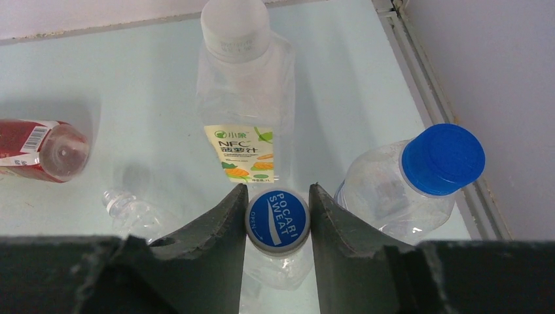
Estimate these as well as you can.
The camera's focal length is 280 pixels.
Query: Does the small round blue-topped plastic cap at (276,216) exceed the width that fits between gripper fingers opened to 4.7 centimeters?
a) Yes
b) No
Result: b) No
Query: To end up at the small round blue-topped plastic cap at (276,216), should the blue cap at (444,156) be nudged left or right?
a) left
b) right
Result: a) left
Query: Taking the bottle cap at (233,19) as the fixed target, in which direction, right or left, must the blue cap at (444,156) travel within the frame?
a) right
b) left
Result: b) left
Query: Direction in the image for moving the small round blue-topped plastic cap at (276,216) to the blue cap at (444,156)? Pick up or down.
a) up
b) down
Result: a) up
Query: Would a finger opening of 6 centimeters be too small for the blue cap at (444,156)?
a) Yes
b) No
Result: b) No
